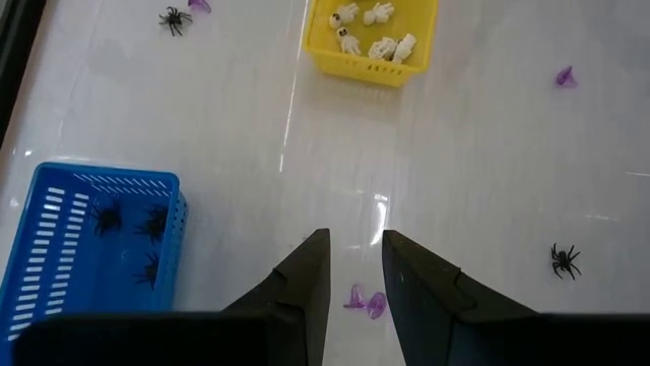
Prompt: Along the camera's axes, how far is it from the blue basket @ <75, 267> to the yellow basket @ <411, 19> in each of left/right, up/down and forward/back? (Unit: cm) Positive means left and up and forward.
Response: (-31.1, +24.7, +5.7)

Prompt: Based on the image, should the gripper go left or right to approach the small purple trinket @ <565, 80>?
Response: right

Prompt: The direction from the small purple trinket @ <565, 80> to the yellow basket @ <411, 19> in the image: down or up?
Response: up

Prompt: do the fingertips undershoot the small purple trinket @ <565, 80> when the gripper goes 20 cm forward? Answer yes or no.
Response: yes

